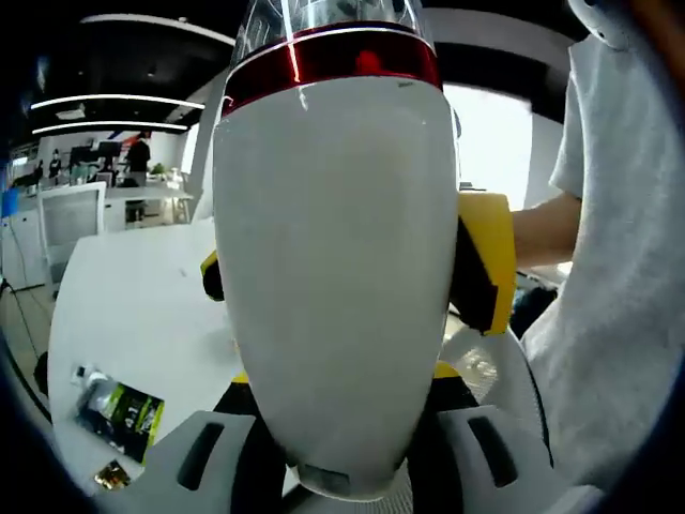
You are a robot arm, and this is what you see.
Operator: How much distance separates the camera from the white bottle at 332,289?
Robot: 4.0 cm
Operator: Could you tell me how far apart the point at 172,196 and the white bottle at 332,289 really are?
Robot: 286.5 cm
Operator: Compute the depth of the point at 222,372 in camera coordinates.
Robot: 28.4 cm
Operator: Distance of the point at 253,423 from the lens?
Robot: 5.3 cm
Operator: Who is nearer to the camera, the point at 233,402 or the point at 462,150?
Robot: the point at 233,402
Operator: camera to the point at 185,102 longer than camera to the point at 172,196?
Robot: yes
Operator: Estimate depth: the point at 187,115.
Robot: 359.3 cm
